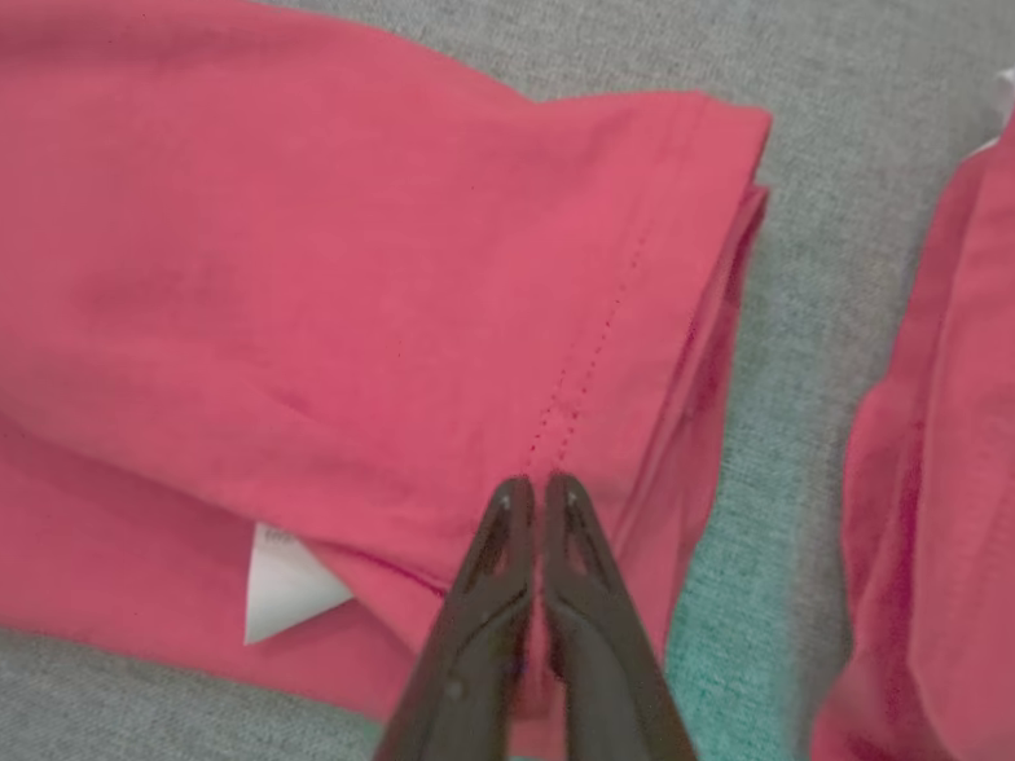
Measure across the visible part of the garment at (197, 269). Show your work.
Real span ~ 12.9 cm
Opposite edges: (121, 651), (250, 4)
Span in pixels = sqrt((250 - 121)**2 + (651 - 4)**2) = 660 px
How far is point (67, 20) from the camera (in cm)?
12.4
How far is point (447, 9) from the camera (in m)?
0.147
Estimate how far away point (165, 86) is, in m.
0.125
